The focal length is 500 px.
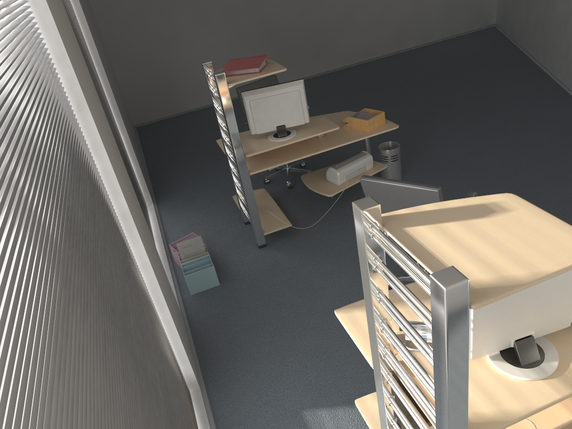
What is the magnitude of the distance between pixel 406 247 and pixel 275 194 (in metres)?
3.69

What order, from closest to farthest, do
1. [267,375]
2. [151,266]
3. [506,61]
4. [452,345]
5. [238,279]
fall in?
[452,345], [151,266], [267,375], [238,279], [506,61]

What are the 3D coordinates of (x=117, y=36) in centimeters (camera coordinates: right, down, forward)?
(-252, -267, 741)

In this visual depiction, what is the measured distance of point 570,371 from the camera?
177 cm

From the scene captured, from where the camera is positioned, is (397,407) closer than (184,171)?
Yes

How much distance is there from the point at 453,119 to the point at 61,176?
5464 millimetres

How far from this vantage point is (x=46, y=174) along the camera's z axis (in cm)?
127

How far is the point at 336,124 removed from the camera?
13.7 ft

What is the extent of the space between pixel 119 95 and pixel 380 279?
18.2 ft

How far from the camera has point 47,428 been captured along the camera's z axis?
726 millimetres

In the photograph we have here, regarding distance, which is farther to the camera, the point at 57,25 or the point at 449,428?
the point at 57,25

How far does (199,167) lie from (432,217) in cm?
480

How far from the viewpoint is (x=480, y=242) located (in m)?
1.54

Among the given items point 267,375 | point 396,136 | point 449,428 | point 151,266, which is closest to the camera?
point 449,428

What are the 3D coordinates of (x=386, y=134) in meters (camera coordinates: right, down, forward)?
(1.22, -0.98, 6.03)

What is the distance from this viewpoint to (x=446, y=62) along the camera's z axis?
8.04 metres

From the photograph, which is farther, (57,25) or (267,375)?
(267,375)

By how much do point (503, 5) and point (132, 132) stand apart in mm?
6840

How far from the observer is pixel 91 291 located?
1.32 meters

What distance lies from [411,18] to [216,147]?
15.3 feet

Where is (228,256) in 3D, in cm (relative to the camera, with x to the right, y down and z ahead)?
(-51, 37, 439)

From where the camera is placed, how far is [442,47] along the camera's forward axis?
886 centimetres

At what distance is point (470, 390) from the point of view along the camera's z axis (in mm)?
1772
